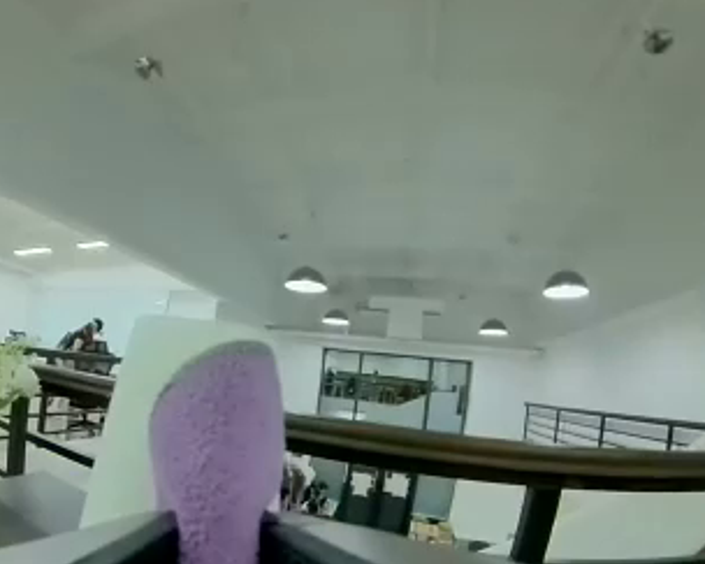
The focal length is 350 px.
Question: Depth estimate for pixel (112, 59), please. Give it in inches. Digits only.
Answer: 88.7

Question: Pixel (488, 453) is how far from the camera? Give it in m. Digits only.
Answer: 0.599

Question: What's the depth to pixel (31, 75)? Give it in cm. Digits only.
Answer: 171.2

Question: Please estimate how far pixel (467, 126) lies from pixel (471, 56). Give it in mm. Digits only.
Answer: 791

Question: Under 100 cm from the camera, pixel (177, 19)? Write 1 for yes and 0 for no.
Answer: 0

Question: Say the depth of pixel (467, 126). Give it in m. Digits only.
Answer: 3.413

